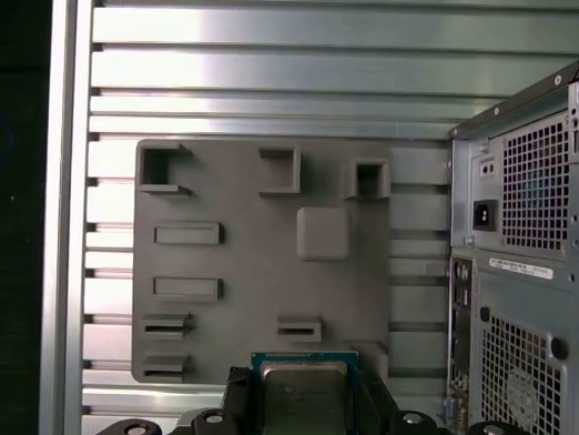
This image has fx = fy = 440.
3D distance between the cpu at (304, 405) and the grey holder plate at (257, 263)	22.8 cm
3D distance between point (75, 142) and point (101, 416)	24.0 cm
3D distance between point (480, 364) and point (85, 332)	32.0 cm
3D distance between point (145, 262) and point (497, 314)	27.3 cm
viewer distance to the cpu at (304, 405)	14.9 cm
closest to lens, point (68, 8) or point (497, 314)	point (497, 314)
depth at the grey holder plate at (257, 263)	37.4 cm
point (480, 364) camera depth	31.3 cm
